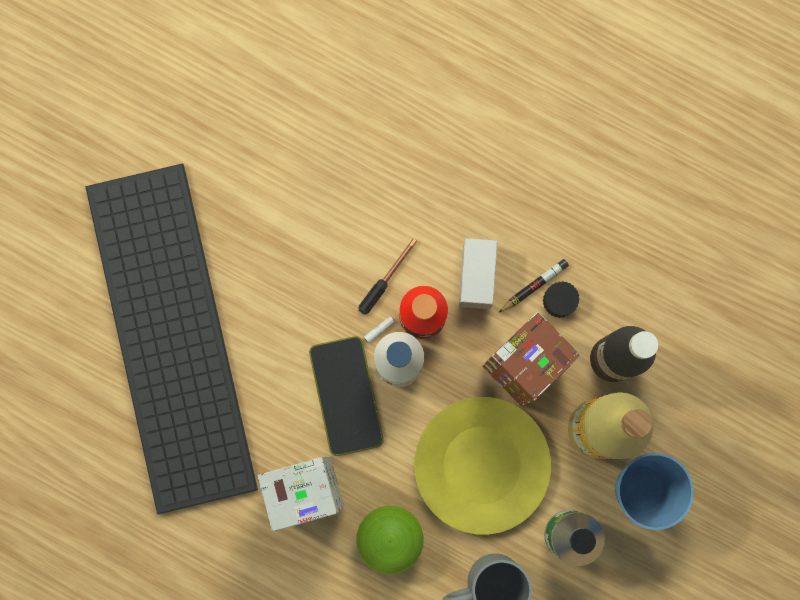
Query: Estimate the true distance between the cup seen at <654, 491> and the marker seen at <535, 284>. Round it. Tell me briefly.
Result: About 30 centimeters, straight-line.
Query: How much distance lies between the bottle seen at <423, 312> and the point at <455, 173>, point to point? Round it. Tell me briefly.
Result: Around 23 centimeters.
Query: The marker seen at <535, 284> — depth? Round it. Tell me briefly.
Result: Looks like 179 centimeters.
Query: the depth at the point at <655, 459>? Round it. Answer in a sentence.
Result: It's 170 centimeters away.
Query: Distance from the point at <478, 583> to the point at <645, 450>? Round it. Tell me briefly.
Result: Straight line: 27 centimeters.
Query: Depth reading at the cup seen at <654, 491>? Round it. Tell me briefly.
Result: About 177 centimeters.
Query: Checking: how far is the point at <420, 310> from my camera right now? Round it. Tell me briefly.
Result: 168 centimeters from the camera.
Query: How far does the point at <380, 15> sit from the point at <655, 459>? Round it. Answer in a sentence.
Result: I'd say 68 centimeters.
